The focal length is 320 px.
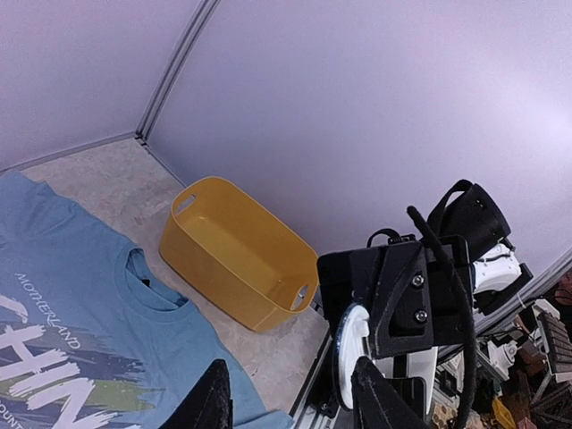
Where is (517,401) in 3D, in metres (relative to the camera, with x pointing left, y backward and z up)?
(-2.264, -2.138, -1.838)

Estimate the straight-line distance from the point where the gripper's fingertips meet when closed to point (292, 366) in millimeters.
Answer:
546

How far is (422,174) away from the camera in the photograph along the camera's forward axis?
618mm

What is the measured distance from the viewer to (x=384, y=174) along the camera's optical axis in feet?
2.127

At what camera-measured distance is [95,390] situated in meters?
0.338

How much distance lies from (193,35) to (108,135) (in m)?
0.333

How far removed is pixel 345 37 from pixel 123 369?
0.719m

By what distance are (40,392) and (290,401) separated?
16.63 inches

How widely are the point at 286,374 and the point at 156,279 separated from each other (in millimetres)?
303

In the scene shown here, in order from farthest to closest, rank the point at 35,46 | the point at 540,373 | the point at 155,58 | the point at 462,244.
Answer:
1. the point at 540,373
2. the point at 155,58
3. the point at 35,46
4. the point at 462,244

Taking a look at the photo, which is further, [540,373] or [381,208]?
[540,373]

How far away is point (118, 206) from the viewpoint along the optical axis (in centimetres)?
59.5

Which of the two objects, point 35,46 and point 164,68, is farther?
point 164,68

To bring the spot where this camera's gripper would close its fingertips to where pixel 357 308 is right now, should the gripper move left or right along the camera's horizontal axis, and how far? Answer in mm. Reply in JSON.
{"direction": "right", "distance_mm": 26}

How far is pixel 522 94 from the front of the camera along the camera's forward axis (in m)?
0.477

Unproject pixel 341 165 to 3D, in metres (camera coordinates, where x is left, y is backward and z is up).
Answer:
(-0.119, -0.677, 0.107)

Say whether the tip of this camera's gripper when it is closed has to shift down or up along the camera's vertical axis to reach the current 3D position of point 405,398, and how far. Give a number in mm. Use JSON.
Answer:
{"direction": "down", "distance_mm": 69}

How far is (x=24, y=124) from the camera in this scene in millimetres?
443

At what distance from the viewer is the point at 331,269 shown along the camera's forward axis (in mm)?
202

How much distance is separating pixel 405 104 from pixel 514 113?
0.234m

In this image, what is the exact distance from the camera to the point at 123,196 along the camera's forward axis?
62.1cm

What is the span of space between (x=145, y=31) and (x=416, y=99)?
58.9 cm

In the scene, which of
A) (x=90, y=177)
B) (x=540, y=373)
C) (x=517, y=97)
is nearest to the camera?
(x=517, y=97)

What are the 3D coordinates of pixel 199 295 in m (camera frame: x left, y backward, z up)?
(0.166, -0.573, -0.153)

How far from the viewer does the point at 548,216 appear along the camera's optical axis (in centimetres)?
53.2

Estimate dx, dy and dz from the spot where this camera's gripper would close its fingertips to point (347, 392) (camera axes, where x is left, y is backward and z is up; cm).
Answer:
(-2.0, -0.5, -1.3)

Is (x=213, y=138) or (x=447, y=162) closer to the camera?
(x=447, y=162)
